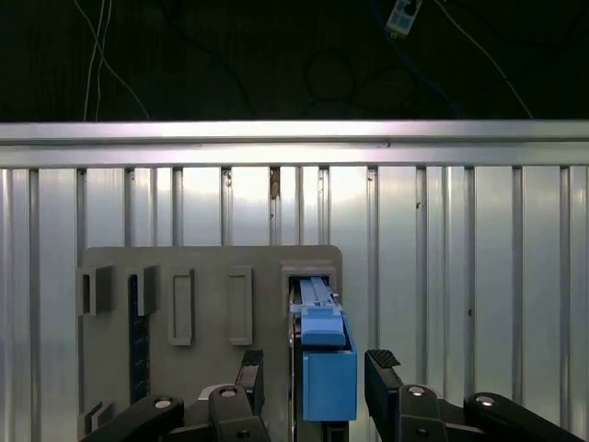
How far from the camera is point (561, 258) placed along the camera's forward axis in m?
0.298

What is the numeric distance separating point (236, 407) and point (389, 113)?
1.143m

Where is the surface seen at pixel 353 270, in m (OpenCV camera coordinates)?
(0.050, 0.037, 0.298)

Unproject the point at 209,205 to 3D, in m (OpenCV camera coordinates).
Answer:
(-0.068, -0.016, 0.299)

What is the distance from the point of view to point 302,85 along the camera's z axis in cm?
112.4

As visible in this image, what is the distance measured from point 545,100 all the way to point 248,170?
1219mm

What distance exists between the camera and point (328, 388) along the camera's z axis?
138mm

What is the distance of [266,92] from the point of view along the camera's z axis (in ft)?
3.696

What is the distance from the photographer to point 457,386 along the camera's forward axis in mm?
297

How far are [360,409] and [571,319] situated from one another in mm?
189

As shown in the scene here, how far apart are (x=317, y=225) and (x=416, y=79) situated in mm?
1004

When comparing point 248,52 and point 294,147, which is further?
point 248,52

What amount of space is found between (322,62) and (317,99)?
0.385ft

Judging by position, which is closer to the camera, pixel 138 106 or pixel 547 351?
pixel 547 351

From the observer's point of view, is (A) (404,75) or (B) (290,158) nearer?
(B) (290,158)

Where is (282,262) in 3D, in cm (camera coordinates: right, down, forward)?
(-0.7, 3.0, 28.9)

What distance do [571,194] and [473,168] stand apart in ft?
0.276

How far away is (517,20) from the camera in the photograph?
1.120 m

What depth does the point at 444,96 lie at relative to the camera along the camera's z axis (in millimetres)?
1122

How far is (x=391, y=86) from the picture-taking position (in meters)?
1.121

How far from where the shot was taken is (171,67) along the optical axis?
3.714ft
